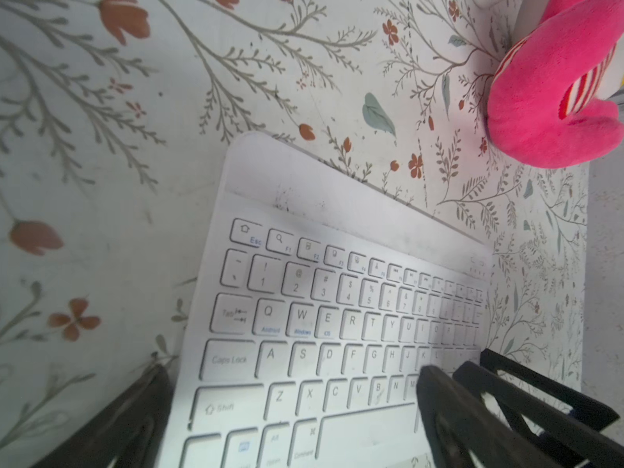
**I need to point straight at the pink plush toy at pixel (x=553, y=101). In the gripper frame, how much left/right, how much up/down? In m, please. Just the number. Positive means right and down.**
(0.190, -0.081)

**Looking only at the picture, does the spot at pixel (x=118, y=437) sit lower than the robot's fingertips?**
yes

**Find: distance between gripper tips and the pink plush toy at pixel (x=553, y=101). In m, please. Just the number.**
0.258

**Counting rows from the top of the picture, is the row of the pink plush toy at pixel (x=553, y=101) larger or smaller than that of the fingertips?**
smaller

